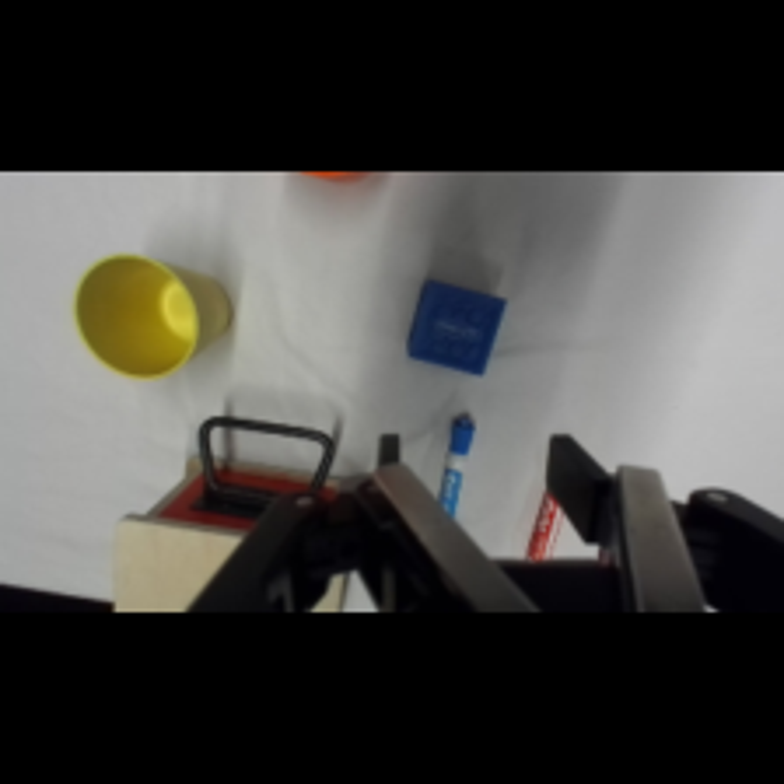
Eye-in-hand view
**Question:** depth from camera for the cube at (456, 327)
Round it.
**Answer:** 28 cm

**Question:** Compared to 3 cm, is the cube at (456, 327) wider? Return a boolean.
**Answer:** true

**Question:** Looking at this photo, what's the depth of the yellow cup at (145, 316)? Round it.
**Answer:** 32 cm

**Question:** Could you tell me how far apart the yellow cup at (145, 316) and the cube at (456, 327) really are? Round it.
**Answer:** 23 cm

